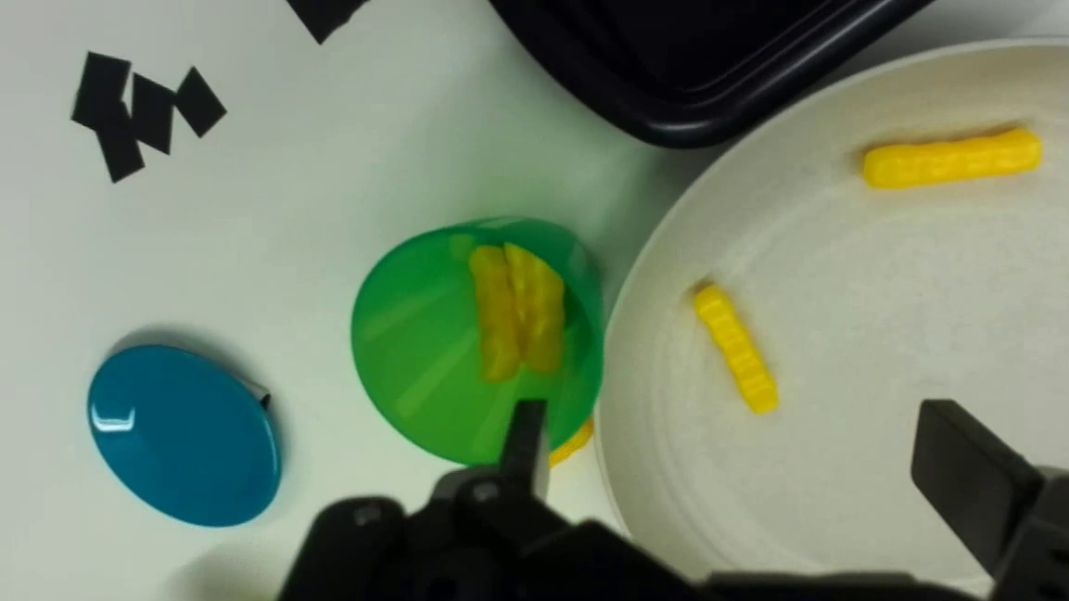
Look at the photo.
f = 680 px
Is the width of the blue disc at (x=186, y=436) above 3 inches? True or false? true
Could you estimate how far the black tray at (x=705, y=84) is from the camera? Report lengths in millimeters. Around 239 millimeters.
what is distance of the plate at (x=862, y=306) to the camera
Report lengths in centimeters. The camera is 25.8 centimeters from the plate at (x=862, y=306).
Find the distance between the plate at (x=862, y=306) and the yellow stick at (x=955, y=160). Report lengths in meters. Straight line: 0.060 meters.
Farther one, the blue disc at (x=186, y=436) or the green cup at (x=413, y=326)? It would be the blue disc.
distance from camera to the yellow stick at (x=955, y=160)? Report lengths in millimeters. Estimated at 225 millimeters.
